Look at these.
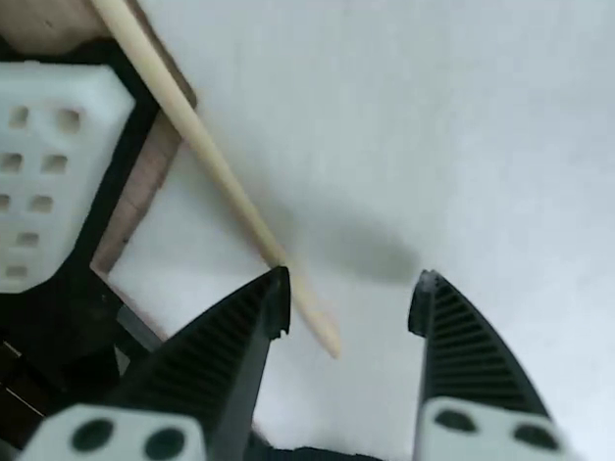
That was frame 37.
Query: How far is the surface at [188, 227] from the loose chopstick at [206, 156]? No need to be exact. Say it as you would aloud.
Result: One inch.
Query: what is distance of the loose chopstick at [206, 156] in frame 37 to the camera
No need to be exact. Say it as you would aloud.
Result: Five inches.
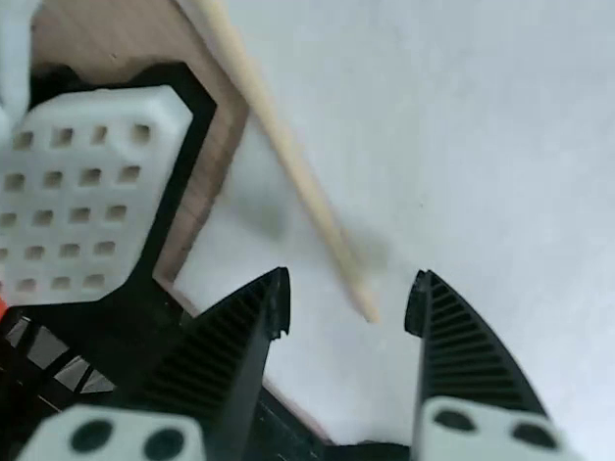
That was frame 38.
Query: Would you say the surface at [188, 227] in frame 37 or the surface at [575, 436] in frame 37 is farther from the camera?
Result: The surface at [575, 436] in frame 37.
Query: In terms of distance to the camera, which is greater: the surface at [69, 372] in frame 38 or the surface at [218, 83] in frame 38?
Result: The surface at [69, 372] in frame 38.
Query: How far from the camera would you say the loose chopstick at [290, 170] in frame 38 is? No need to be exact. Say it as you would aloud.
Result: Five inches.
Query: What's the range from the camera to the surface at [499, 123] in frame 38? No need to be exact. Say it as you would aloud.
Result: Five inches.
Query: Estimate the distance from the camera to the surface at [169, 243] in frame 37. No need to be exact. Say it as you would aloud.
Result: Five inches.
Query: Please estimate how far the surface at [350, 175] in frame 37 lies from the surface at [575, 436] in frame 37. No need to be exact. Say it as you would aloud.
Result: Six inches.
